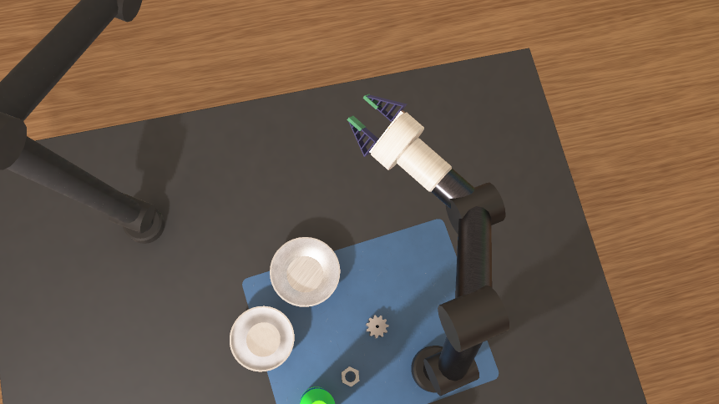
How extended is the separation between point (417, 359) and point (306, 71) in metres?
1.25

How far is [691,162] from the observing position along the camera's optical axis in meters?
2.23

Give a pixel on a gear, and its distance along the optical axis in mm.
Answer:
(380, 326), 1241 mm

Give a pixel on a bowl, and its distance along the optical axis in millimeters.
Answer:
(305, 271), 1272 millimeters

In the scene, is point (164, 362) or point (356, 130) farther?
point (164, 362)

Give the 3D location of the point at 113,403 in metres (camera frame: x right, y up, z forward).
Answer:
(-0.450, -0.368, 1.187)

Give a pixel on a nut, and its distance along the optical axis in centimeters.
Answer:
(356, 376), 121.8 centimeters

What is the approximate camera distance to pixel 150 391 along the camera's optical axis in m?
1.20

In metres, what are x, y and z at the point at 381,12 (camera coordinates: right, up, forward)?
(0.076, 0.663, 2.267)

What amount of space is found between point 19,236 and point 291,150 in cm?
54.7

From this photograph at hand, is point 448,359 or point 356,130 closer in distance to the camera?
point 448,359

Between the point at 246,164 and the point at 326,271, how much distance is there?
27.3 centimetres

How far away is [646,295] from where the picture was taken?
6.868 ft

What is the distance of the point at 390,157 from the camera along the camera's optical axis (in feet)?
3.37

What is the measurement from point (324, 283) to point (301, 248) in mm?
82

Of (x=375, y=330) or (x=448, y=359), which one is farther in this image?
(x=375, y=330)

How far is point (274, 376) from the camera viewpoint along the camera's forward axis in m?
1.22

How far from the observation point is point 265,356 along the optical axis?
1.23 meters

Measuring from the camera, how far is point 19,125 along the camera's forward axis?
660mm

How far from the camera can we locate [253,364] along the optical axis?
1.20m
